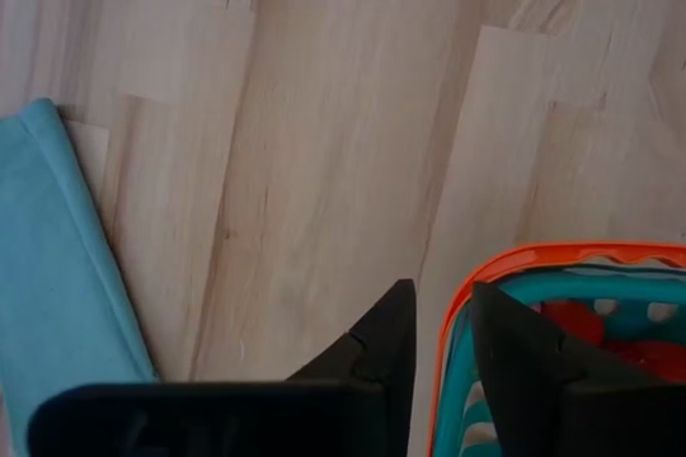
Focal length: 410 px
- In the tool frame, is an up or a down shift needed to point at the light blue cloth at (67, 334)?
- Down
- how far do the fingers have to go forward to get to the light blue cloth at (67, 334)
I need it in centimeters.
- 14.3 centimeters
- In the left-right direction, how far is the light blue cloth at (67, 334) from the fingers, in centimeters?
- Left by 24.4 centimeters
